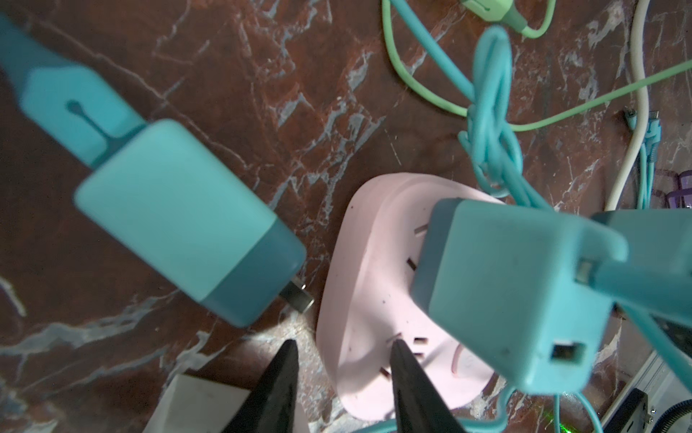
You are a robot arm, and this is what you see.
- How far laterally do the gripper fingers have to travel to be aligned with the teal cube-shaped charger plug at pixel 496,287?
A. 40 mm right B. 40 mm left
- A. 40 mm right
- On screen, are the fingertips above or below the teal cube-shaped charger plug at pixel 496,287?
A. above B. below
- B. below
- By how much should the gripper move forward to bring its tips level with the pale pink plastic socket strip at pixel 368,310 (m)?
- 0.005 m
